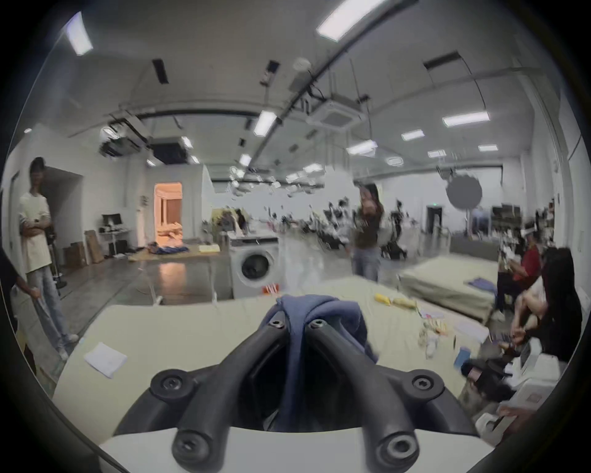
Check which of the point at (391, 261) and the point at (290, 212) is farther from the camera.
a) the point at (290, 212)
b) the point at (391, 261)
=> a
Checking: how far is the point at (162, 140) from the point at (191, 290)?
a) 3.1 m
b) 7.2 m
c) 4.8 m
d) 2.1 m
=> c
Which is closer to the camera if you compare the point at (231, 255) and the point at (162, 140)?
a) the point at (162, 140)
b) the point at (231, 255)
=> b
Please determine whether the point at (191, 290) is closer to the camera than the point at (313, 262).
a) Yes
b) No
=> a
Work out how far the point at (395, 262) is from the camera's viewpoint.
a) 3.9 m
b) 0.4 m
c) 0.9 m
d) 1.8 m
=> a
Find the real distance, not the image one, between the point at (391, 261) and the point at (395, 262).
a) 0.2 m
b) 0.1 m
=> b
